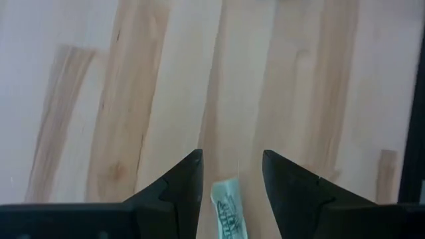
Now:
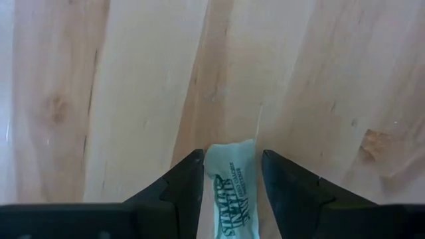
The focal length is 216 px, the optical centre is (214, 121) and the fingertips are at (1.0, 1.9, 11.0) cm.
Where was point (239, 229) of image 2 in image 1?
[235, 235]
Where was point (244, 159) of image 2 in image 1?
[233, 189]
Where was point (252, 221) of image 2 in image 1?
[242, 229]
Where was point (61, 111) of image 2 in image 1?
[119, 172]
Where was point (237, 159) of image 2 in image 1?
[229, 189]
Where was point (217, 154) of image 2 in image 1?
[217, 188]
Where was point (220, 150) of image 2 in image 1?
[218, 185]
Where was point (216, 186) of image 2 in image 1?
[218, 208]
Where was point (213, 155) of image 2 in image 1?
[214, 189]
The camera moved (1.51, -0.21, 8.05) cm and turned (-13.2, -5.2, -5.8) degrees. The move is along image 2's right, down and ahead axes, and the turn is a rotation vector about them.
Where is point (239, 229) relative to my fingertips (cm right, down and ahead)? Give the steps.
Match in image 1: (235, 235)
Lens distortion: small
Corrected for the turn = (235, 235) rotated by (13.2, 5.2, 5.8) degrees = (244, 181)
Parallax in y = 181 - 229 = -48 px
Pixels from centre = 181 - 121 = 60 px
Depth = (focal length · move down - pixels from centre · move ahead) / parallax = (216 · (-0.21) - 60 · 8.05) / (-48) = (-45.36 - 483) / (-48) = -528.36 / (-48) = 11.0 cm
Right of the camera = (x - centre x) · depth / focal length = (239 - 214) · 11.0 / 216 = 1.3 cm
Down from the camera = (y - centre y) · depth / focal length = (229 - 121) · 11.0 / 216 = 5.5 cm
Offset = (right, down, depth) - fingertips = (1.3, 5.5, 11.0) - (1.0, 1.9, 11.0) = (0.3, 3.6, 0.0) cm
Between the fingers? no
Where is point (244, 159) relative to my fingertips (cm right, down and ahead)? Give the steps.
Match in image 1: (233, 189)
Lens distortion: small
Corrected for the turn = (233, 189) rotated by (13.2, 5.2, 5.8) degrees = (247, 140)
Parallax in y = 140 - 159 = -19 px
Pixels from centre = 140 - 121 = 19 px
Depth = (focal length · move down - pixels from centre · move ahead) / parallax = (216 · (-0.21) - 19 · 8.05) / (-19) = (-45.36 - 152.95) / (-19) = -198.31 / (-19) = 10.4 cm
Right of the camera = (x - centre x) · depth / focal length = (244 - 214) · 10.4 / 216 = 1.4 cm
Down from the camera = (y - centre y) · depth / focal length = (159 - 121) · 10.4 / 216 = 1.8 cm
Offset = (right, down, depth) - fingertips = (1.4, 1.8, 10.4) - (1.0, 1.9, 11.0) = (0.4, -0.1, -0.6) cm
Between the fingers? yes
